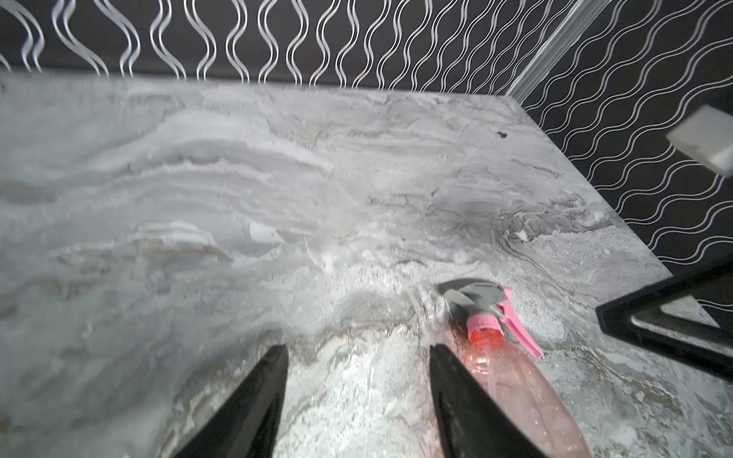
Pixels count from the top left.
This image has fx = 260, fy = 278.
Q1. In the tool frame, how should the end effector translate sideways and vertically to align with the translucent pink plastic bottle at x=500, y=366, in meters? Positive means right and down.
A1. +0.128, +0.134

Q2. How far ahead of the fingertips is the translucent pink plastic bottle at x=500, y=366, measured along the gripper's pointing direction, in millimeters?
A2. 90

